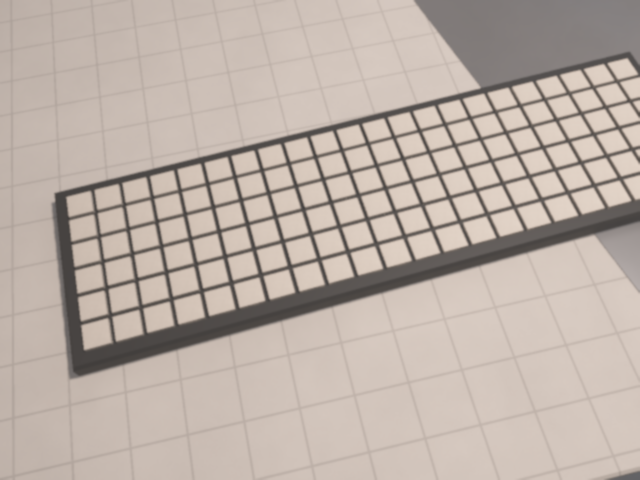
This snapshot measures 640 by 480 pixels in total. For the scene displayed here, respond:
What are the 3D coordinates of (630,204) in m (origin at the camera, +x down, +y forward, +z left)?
(-0.023, 0.417, -0.204)

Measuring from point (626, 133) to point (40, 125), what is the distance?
16.74 inches

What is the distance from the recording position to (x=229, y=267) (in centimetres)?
40.4

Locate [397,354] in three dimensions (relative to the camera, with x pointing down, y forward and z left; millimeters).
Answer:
(70, 390, -48)

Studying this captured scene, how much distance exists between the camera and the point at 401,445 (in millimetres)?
365

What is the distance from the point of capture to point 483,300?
405 millimetres

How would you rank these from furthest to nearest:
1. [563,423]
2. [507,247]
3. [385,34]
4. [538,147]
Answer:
[385,34]
[538,147]
[507,247]
[563,423]

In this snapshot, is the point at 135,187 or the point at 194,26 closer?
the point at 135,187

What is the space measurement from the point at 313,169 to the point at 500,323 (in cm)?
15.9

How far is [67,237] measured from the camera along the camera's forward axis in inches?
16.40

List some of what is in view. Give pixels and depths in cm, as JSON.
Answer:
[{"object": "keyboard", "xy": [346, 210], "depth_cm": 41.7}]

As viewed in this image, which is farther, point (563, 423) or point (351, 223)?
point (351, 223)

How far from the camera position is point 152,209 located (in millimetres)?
424

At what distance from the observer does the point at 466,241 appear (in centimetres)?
40.4

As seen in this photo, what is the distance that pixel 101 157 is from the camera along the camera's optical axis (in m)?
0.463

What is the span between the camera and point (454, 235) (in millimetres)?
407

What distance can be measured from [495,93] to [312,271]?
192mm

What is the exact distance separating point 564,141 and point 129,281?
308 mm
